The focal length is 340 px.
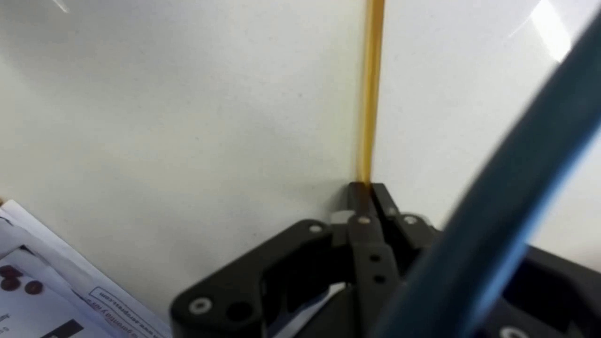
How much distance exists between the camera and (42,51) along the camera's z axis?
0.151 metres

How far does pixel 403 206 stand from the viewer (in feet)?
0.582

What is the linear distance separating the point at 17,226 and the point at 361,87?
0.176 m

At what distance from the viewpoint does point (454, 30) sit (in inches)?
6.13

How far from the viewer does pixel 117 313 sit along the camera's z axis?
0.182m

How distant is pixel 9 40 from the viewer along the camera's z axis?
0.149m

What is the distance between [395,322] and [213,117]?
0.122 m

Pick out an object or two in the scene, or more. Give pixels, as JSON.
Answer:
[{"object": "blue hose", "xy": [497, 188]}]

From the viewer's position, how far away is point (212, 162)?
16.7 cm

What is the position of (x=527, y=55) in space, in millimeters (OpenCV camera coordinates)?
(104, -54, 160)

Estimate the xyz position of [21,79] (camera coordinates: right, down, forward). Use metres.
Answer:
(-0.125, -0.041, 0.153)

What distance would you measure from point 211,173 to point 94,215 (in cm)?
6.2

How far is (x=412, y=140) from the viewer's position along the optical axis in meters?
0.168

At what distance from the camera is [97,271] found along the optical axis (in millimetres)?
178

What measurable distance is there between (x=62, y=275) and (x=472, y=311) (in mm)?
186

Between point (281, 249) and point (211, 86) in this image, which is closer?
point (281, 249)

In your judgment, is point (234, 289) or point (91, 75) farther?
point (91, 75)

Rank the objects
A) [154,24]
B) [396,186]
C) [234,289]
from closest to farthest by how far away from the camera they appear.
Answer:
1. [234,289]
2. [154,24]
3. [396,186]
